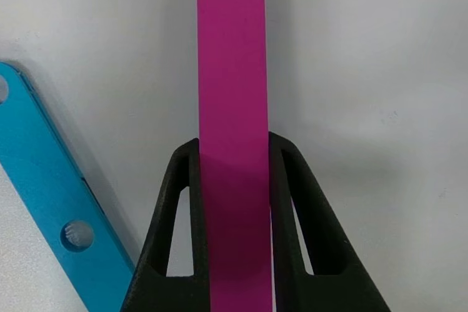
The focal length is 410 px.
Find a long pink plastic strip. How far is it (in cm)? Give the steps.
Pixel: (232, 57)
Opposite edges: (199, 143), (268, 141)
Size in the image = sqrt((268 - 199)^2 + (143 - 141)^2) = 69 px
Real size: about 2.0 cm
Distance from the camera = focal length * real size / size in the image = 410 * 2.0 / 69 = 11.9 cm
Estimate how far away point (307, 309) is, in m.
0.08
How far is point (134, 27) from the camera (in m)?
0.13
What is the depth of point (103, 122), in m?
0.13
